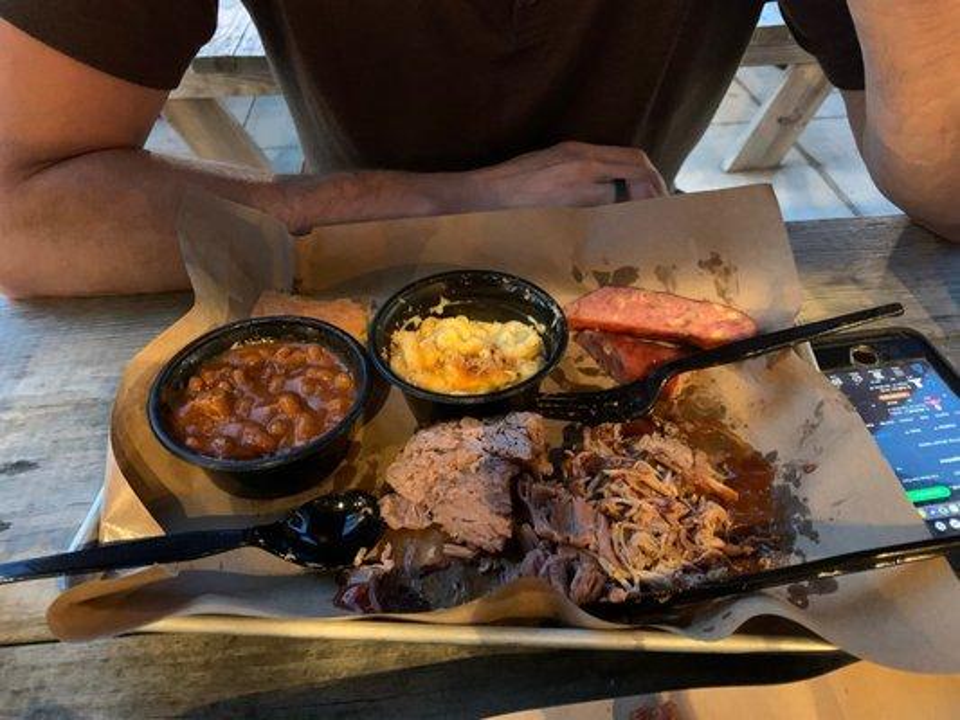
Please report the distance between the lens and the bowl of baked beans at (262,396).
Somewhere near 49.9 cm.

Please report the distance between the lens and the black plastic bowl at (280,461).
Somewhere near 45.7 cm.

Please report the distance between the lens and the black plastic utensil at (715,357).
Somewhere near 49.5 cm.

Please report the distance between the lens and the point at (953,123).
Somewhere near 56.3 cm.

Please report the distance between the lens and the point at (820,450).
Somewhere near 46.6 cm.

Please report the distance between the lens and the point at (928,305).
Somewhere near 53.9 cm.

